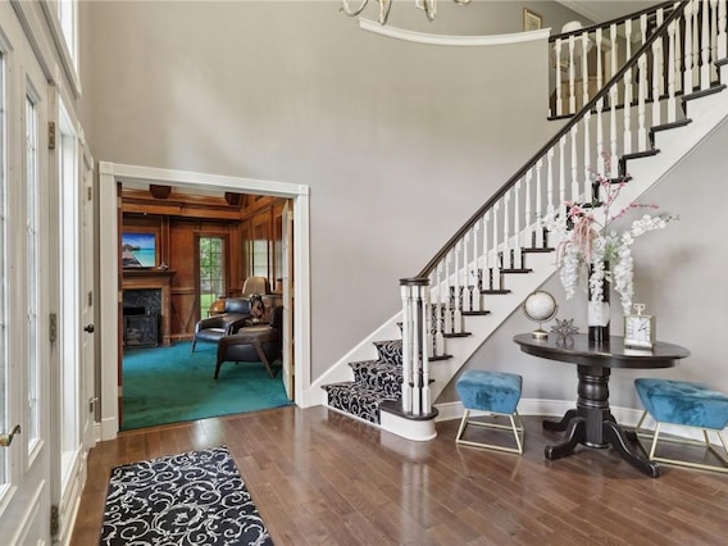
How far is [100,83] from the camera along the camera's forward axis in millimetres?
3341

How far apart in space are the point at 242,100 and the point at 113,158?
1305 mm

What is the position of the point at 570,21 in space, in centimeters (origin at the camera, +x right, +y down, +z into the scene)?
(333, -407, 674)

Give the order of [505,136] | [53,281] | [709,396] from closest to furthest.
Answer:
[53,281]
[709,396]
[505,136]

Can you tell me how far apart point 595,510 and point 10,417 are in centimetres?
281

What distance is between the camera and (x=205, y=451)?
3122 millimetres

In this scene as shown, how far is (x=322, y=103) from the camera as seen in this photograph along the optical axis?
14.4 feet

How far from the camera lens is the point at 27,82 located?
1.47 m

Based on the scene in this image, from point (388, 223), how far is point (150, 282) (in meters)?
5.23

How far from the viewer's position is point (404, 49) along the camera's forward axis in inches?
190

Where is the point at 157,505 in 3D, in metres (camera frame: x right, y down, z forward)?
(-1.23, 1.38, 2.41)

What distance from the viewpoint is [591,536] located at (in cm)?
214

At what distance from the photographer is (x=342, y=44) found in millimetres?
4503

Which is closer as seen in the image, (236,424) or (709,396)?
(709,396)

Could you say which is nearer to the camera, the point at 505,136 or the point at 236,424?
the point at 236,424

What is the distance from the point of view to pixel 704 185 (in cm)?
335

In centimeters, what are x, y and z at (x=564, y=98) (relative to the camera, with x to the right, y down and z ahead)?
(262, -229, 546)

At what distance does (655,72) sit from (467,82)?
2.02 metres

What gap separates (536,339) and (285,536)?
2.26m

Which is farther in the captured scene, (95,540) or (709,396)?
(709,396)

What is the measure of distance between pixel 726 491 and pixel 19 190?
3.93 m

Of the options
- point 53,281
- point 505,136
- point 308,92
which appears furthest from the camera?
point 505,136

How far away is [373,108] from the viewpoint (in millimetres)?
4677
